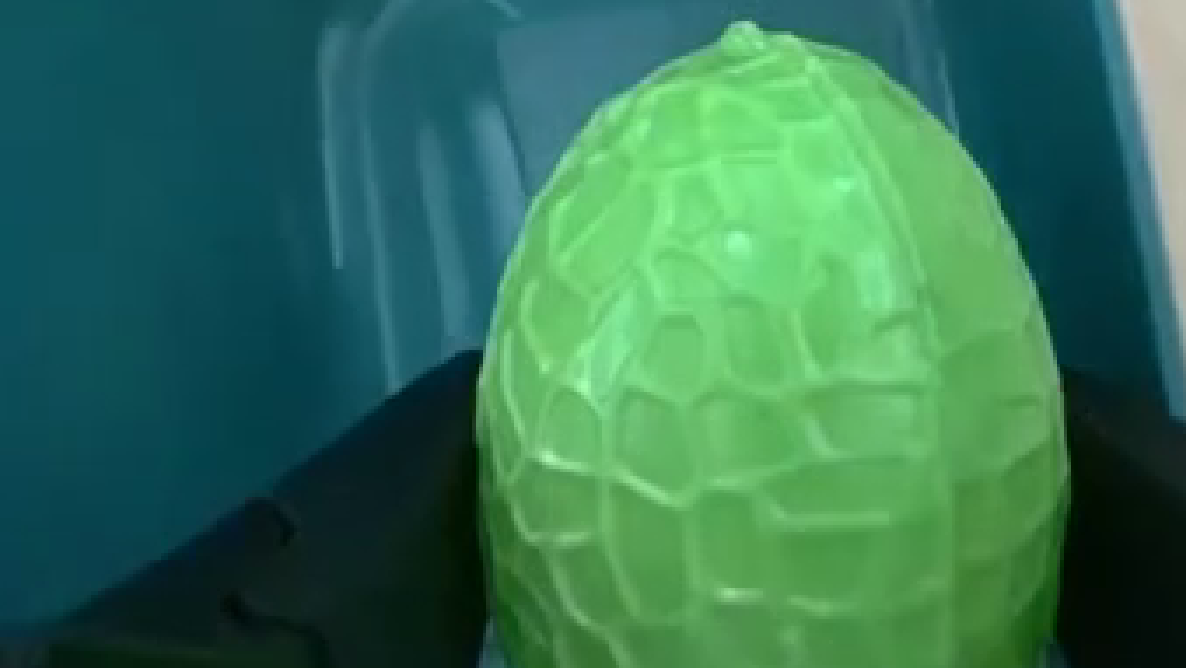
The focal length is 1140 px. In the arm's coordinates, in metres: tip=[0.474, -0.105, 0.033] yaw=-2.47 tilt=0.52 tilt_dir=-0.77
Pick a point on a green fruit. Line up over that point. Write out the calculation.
Green fruit: at (778, 456)
Where the gripper would land: (778, 418)
Error right in the image ~ 0.000 m
Error up in the image ~ -0.002 m
Image right, in the arm's axes = (cos(yaw), sin(yaw)) = (cos(-2.47), sin(-2.47)) = (-0.783, -0.622)
Image up, in the arm's axes = (-sin(yaw), cos(yaw)) = (0.622, -0.783)
Move = error right * image right + error up * image up = 0.000 * (-0.783, -0.622) + (-0.002) * (0.622, -0.783) = (-0.001, 0.002) m
Target = tip + move = (0.474, -0.105) + (-0.001, 0.002) = (0.473, -0.103) m
Distance to move = sqrt((-0.001)**2 + 0.002**2) = 0.002 m
Lined up before moving (within 0.02 m)? 0.002 < 0.02, so yes
